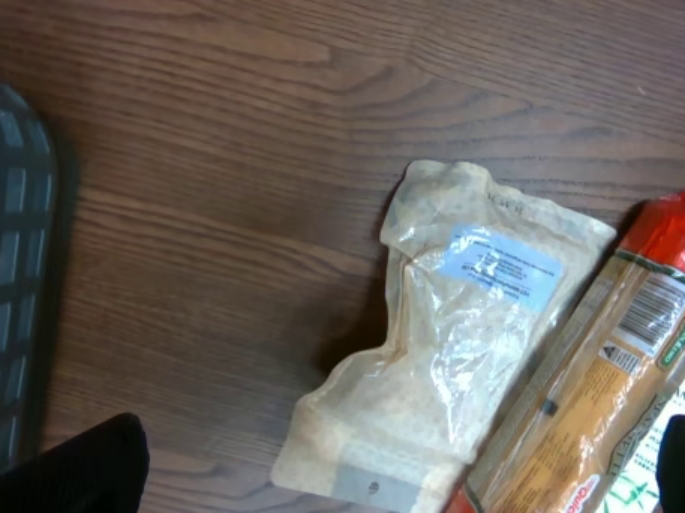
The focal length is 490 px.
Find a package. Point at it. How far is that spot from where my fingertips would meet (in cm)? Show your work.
Where the fingertips would meet: pixel (389, 444), depth ≈ 9.5 cm
Package: pixel (493, 252), depth ≈ 28.3 cm
Ahead = object depth - fingertip depth = 28.3 - 9.5 = 18.8 cm
Right of the fingertips ≈ 5.9 cm
Down from the fingertips ≈ -4.5 cm
Straight-line distance = sqrt(ahead^2 + right^2 + down^2) = sqrt(18.8^2 + 5.9^2 + (-4.5)^2) = 20.2 cm
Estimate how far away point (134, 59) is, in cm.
30.0
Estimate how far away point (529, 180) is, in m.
0.317
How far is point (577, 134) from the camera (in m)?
0.314
